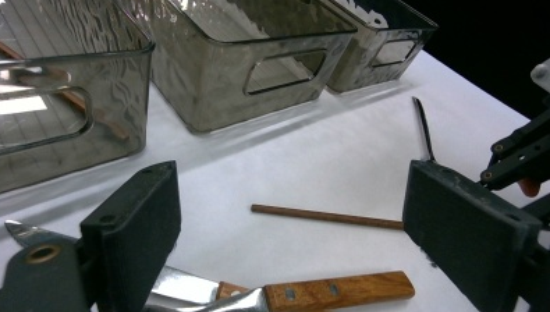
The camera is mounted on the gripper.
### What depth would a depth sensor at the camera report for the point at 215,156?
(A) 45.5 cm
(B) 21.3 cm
(B) 21.3 cm

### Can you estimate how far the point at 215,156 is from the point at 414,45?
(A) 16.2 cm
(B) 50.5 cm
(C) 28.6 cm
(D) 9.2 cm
(C) 28.6 cm

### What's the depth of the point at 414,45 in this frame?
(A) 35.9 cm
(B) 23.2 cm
(A) 35.9 cm

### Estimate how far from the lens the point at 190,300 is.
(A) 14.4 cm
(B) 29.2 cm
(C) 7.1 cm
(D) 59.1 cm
(A) 14.4 cm

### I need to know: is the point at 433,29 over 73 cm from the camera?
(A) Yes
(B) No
(B) No

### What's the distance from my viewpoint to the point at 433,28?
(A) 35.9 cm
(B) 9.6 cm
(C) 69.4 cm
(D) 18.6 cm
(A) 35.9 cm

